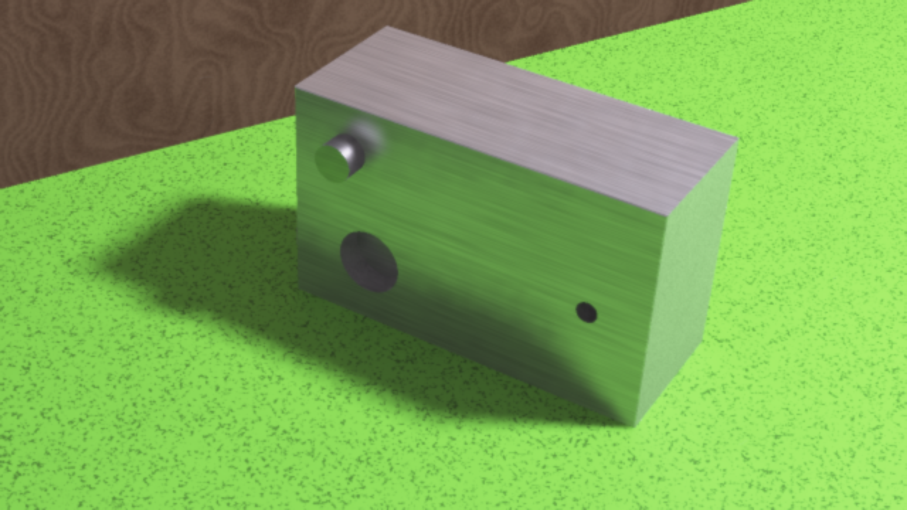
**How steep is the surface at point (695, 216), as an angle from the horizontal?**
Approximately 90°

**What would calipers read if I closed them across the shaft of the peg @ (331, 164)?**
Approximately 1.7 cm

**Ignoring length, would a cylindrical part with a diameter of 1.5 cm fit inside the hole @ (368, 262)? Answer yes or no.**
Yes

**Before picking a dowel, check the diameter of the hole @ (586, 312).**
Approximately 1.0 cm

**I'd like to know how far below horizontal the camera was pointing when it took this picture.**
Approximately 35°

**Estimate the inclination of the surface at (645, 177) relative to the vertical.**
Approximately 90°

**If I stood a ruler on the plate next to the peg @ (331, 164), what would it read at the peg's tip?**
Approximately 1.2 cm

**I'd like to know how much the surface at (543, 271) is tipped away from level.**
Approximately 90°

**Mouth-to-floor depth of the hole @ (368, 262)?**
Approximately 1.3 cm

